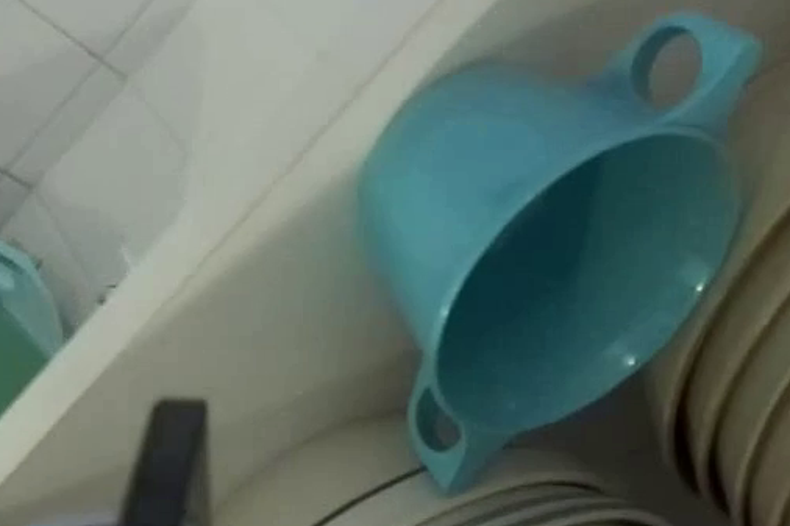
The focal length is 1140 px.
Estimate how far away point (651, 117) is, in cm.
26.9
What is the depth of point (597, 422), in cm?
37.3
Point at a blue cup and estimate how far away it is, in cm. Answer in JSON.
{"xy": [556, 309], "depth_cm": 33.2}
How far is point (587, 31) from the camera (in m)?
0.323
